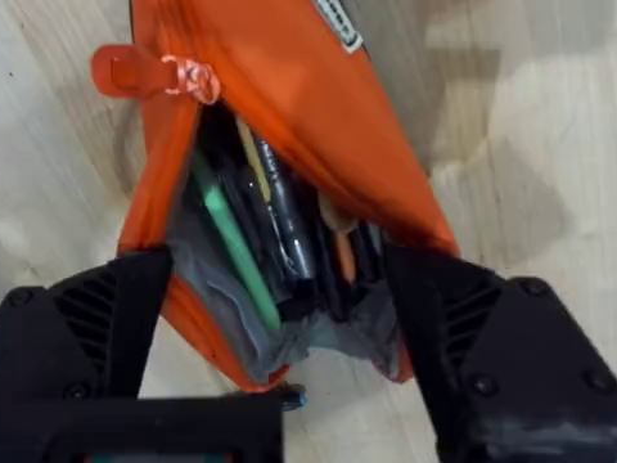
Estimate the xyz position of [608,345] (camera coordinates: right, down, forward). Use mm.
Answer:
(177, 67, 293)

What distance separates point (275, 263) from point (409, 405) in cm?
15.9

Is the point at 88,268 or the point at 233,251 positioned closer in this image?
the point at 233,251

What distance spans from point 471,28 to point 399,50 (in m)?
0.033

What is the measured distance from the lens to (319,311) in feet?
0.798

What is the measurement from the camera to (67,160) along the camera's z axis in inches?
9.96

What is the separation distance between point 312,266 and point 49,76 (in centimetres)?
16.8

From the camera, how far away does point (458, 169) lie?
0.249 metres

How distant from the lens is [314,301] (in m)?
0.238

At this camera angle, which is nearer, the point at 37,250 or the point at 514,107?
the point at 514,107

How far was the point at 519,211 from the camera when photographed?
25.8 centimetres

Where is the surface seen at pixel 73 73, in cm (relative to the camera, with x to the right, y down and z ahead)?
(-12.1, -8.1, 23.3)

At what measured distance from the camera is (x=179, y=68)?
0.173m

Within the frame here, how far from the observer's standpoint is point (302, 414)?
32.6 cm

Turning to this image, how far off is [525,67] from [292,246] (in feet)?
0.453

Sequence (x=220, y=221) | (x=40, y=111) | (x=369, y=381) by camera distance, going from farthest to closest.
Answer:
(x=369, y=381)
(x=40, y=111)
(x=220, y=221)

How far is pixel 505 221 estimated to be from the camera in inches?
10.28

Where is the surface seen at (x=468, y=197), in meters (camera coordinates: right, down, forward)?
(0.084, -0.018, 0.256)

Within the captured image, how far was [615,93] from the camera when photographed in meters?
0.232

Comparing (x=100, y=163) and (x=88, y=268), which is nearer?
(x=100, y=163)

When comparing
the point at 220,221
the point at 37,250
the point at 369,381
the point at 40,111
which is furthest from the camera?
the point at 369,381

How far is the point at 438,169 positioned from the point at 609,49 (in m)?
0.090

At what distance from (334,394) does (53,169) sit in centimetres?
22.5
